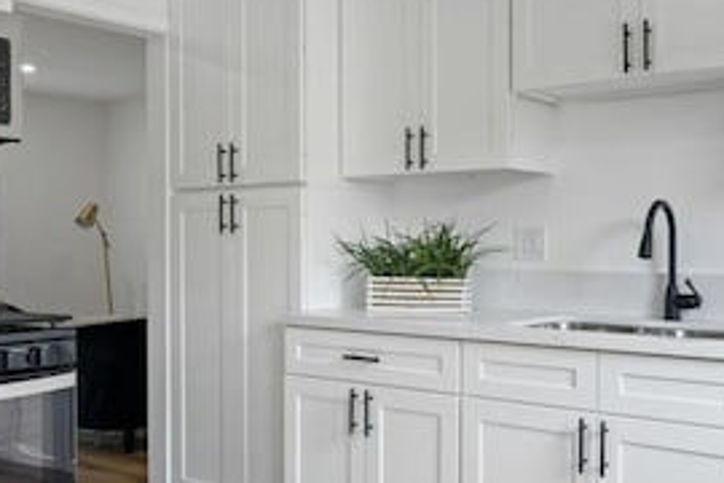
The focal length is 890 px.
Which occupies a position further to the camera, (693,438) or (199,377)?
(199,377)

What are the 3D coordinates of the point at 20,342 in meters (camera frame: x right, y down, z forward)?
(-0.95, 0.28, 2.60)

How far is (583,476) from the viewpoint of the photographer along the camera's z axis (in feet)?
8.01

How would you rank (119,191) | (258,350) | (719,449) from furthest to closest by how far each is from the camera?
(119,191) > (258,350) > (719,449)

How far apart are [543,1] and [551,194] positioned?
70 centimetres

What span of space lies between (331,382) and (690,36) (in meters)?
1.60

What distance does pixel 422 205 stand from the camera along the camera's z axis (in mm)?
3558

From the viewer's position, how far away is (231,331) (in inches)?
139

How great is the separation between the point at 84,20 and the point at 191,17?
1.38 ft

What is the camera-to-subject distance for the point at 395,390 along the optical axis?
2.89 meters

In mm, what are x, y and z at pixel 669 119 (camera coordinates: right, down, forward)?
(1028, -407, 2910)

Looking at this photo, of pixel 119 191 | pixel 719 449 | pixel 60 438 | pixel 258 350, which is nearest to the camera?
pixel 719 449

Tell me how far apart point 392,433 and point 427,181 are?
1083mm

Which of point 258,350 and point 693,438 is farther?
point 258,350

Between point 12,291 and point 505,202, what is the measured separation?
4.65 metres

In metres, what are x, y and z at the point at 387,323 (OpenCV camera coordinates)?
(0.09, 0.27, 2.92)

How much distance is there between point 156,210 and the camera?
12.6ft

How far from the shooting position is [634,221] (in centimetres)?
299

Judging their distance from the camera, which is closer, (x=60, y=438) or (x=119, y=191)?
(x=60, y=438)

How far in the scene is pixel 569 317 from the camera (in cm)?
306

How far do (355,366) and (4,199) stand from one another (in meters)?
4.43

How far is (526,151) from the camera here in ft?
10.0

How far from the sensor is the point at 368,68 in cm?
338
